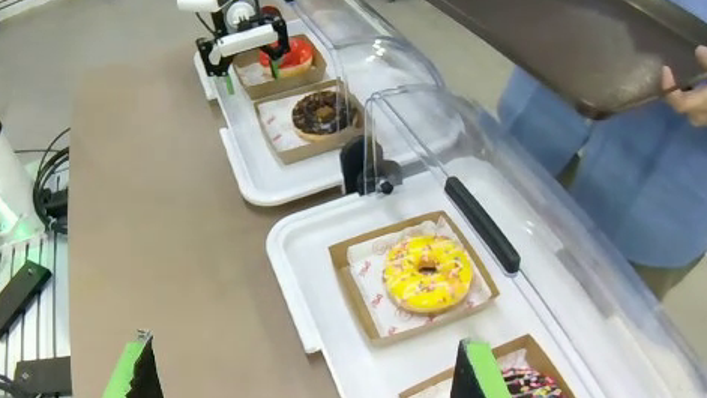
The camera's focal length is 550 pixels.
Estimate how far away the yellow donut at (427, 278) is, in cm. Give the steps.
Actual span ≈ 9.3 cm
Edges: (383, 274), (472, 274)
Span in pixels = 472 - 383 = 89 px
Distance from the camera = focal length * actual span / span in pixels = 550 * 9.3 / 89 = 57.5 cm
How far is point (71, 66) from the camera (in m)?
2.955
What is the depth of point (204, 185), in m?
0.748
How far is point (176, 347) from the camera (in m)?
0.572
